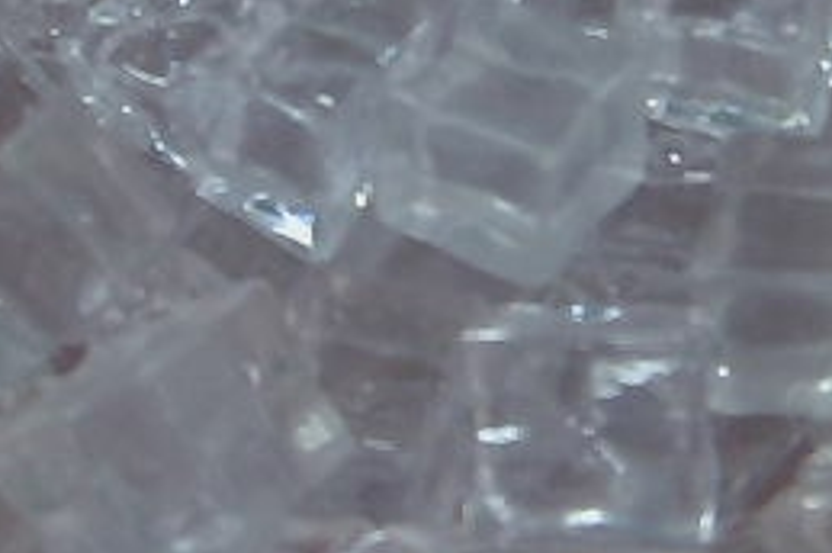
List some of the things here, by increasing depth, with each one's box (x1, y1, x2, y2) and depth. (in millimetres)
- clear plastic ice cube: [411, 305, 720, 547]; 143 mm
- clear plastic ice cube: [357, 13, 646, 289]; 165 mm

